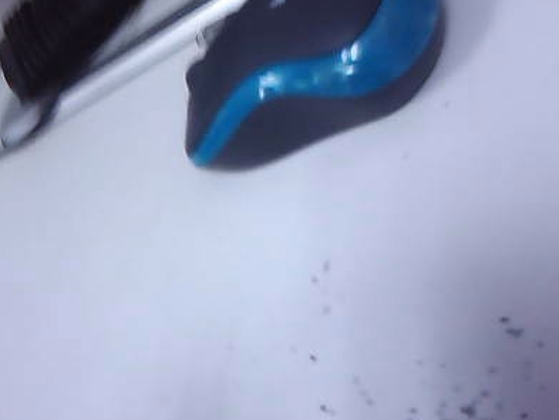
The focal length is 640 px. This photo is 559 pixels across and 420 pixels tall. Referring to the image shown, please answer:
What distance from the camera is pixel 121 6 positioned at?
0.38 meters

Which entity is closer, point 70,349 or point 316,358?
point 316,358

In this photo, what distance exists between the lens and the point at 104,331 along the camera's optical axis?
0.23m

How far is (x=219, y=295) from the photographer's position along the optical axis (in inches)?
7.94

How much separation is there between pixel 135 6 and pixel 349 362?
11.41 inches

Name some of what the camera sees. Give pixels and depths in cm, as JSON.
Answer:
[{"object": "blue-black mouse", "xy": [322, 49], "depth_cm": 17.9}]

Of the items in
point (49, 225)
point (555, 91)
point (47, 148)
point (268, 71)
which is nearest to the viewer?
point (555, 91)

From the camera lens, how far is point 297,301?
0.585ft

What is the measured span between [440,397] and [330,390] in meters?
0.03

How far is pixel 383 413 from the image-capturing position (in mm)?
145

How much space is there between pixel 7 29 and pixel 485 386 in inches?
15.22

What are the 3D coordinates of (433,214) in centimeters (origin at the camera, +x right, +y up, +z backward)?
(3.8, -0.1, -16.3)

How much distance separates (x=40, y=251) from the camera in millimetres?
305

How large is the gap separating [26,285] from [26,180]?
9.1cm

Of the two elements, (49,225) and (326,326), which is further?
(49,225)

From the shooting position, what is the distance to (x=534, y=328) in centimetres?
13.2

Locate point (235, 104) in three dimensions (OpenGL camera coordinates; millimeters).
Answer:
(-14, 33, -199)

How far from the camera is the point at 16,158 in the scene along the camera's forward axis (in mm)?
395
